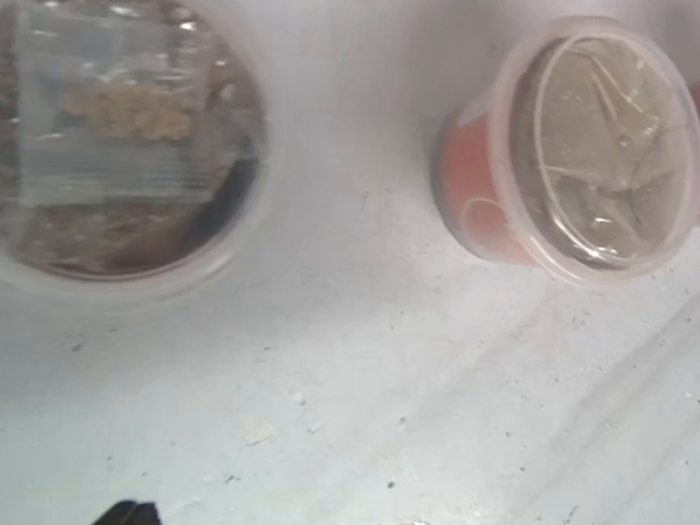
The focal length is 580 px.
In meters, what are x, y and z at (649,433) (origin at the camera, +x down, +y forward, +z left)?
(0.068, 0.249, -0.131)

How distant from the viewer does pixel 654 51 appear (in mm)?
167

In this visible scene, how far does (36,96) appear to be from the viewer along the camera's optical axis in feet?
0.36

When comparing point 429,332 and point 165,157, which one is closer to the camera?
point 165,157

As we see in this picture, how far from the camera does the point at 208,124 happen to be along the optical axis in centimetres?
12.2

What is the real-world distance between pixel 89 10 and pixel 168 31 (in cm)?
1.5

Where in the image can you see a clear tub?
(85, 125)

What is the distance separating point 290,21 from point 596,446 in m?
0.20

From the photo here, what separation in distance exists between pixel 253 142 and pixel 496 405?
0.14m

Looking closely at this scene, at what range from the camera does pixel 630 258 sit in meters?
0.16

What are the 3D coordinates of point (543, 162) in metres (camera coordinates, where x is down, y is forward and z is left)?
(-0.026, 0.153, -0.054)

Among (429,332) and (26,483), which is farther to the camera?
(429,332)

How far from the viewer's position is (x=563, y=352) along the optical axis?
9.10 inches

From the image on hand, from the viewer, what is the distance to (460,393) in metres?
0.21

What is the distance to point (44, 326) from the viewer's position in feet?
0.54

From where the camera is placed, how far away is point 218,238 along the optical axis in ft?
0.40

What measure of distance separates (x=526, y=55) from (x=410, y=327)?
0.10m

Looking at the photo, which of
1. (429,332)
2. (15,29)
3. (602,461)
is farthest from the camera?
(602,461)
